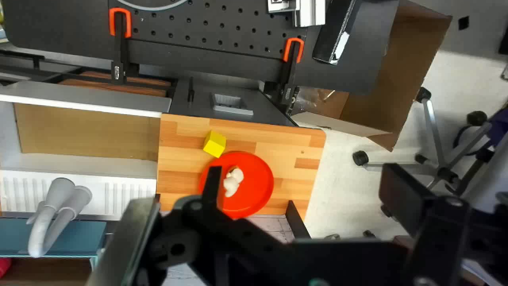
I'd like to know the width of the yellow block. [mm]

~48 millimetres

Which of the small off-white toy or the open box is the shorter distance from the camera?

The small off-white toy

What's the range from the camera to the hook-shaped tap? [mm]

~606 millimetres

Compute the depth of the yellow block in camera coordinates. [mm]

~635 millimetres

How far is the white sink at column 79, row 162 away from the plate at column 256, row 188? [mm]

~439 millimetres

